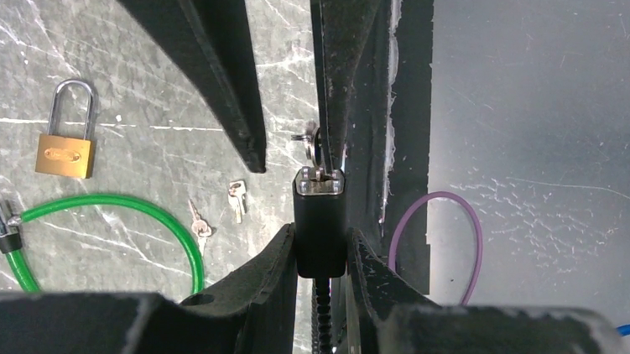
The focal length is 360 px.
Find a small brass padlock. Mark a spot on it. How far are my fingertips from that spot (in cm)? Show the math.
Where the fingertips would meet: at (325, 234), depth ≈ 14.9 cm
Small brass padlock: at (65, 153), depth ≈ 41.5 cm
Ahead = object depth − fingertip depth = 41.5 − 14.9 = 26.6 cm
Right of the fingertips ≈ -31.2 cm
Down from the fingertips ≈ -6.1 cm
Distance = √(ahead² + right² + down²) = √(26.6² + (-31.2)² + (-6.1)²) = 41.5 cm
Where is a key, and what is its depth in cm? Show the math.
Position in the image: (236, 190)
Edge pixels: (237, 180), (237, 222)
Apparent size = 222 − 180 = 42 px
Physical size ≈ 5.2 cm
Distance from the camera = focal length × physical size / apparent size = 360 × 5.2 / 42 = 44.6 cm
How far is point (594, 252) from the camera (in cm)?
48.6
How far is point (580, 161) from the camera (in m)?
0.482
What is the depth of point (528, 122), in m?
0.473
